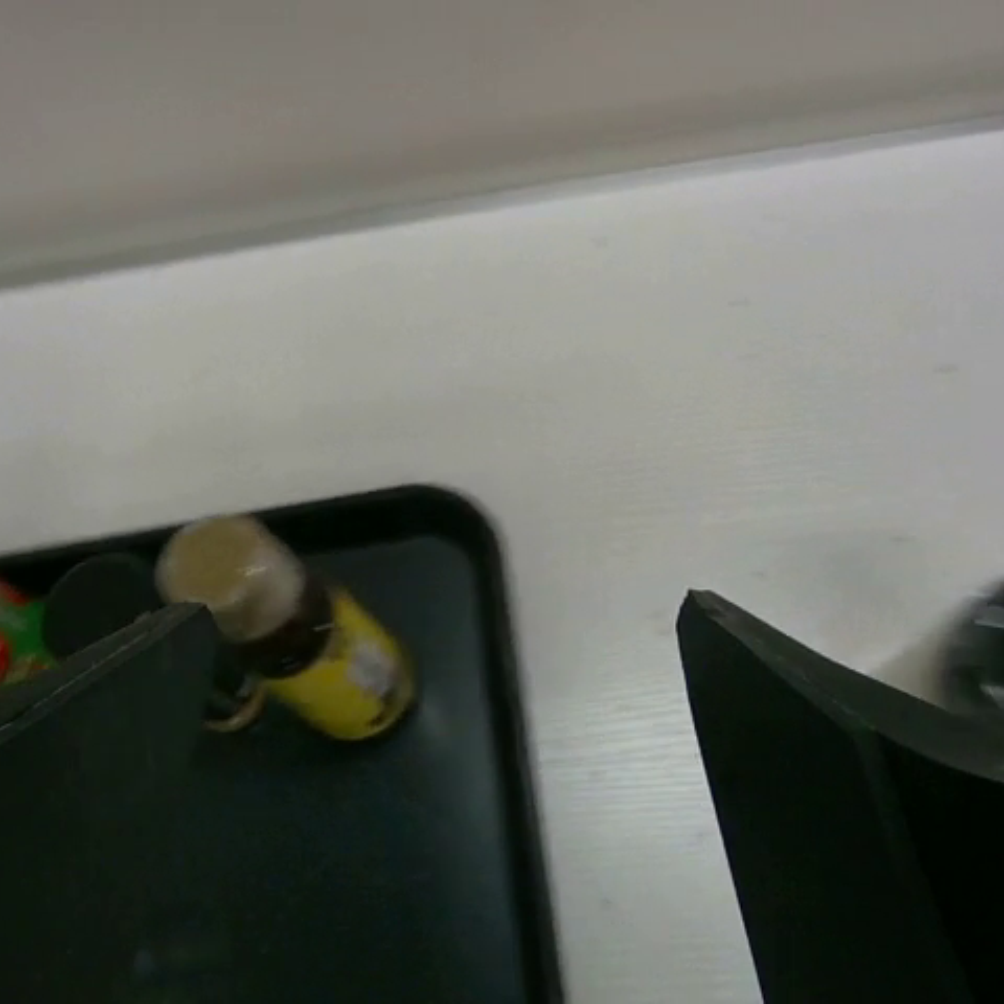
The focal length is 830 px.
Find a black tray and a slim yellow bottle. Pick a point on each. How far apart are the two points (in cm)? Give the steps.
Black tray: pixel (335, 873), depth ≈ 31.6 cm
Slim yellow bottle: pixel (304, 636), depth ≈ 23.3 cm
Offset across the image ≈ 10.4 cm
Depth offset = 31.6 - 23.3 = 8.3 cm
Straight-line distance = √(offset across the image² + depth offset²) = √(10.4² + 8.3²) = 13.3 cm
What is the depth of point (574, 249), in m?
0.428
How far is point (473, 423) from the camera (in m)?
0.393
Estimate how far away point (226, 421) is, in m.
0.415
